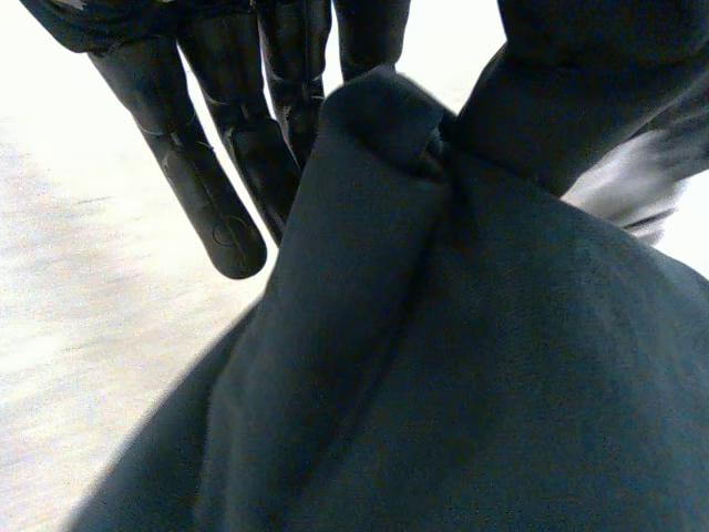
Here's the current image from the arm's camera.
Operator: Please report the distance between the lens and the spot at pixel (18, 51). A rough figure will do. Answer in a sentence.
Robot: It's 22 inches away.
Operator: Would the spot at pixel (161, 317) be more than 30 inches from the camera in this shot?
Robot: no
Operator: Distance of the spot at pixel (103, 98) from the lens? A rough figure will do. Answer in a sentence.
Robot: Its depth is about 24 inches.
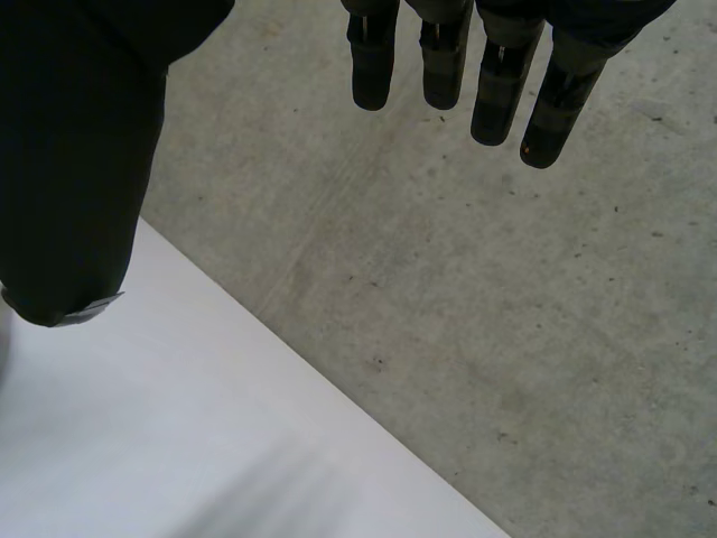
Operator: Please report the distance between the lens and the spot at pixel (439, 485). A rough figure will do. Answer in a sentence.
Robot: It's 25 inches away.
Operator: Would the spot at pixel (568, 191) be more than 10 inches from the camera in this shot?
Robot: yes
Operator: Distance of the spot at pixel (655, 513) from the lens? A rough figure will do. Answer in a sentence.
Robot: Its depth is about 22 inches.
